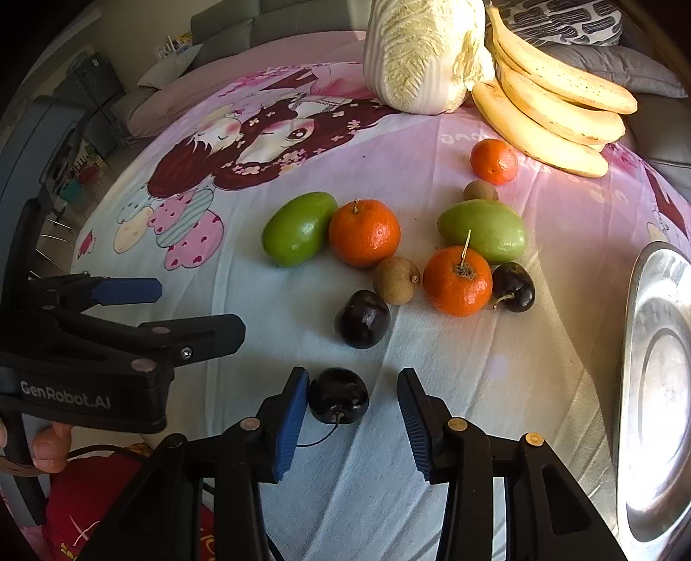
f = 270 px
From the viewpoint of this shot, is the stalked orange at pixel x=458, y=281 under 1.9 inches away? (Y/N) N
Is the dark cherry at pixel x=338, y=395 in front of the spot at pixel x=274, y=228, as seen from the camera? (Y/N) Y
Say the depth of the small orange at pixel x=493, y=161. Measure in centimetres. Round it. 15 centimetres
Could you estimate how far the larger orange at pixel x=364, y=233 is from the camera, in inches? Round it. 5 inches
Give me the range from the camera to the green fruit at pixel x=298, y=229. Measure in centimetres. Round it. 15 centimetres
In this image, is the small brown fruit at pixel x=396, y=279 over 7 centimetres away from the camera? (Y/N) Y
